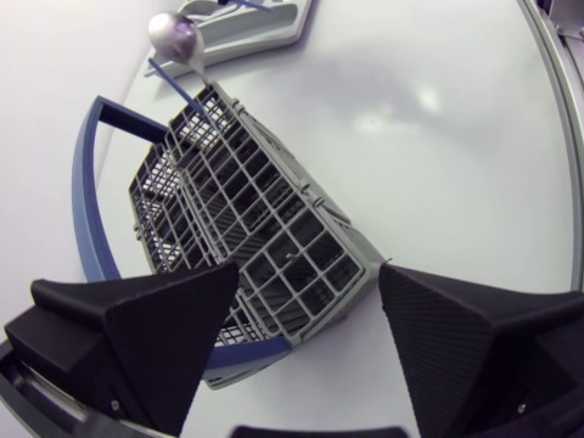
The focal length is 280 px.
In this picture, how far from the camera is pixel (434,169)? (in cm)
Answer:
23.6 cm
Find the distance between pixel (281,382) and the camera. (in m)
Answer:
0.272 m
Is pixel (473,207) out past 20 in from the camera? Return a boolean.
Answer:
false
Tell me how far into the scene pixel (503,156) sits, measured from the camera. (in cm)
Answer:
20.3 cm
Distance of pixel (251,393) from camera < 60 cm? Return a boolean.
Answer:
true
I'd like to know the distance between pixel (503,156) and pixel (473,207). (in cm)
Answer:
6.2 cm
